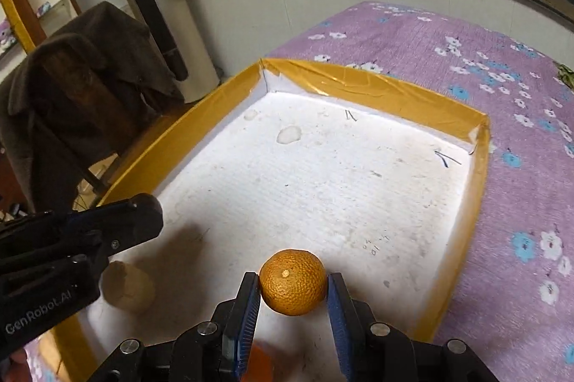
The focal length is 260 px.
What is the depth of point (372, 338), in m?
0.072
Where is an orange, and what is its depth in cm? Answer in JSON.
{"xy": [293, 278], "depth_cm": 10.7}
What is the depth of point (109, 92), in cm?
62.3
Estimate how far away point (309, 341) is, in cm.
13.0
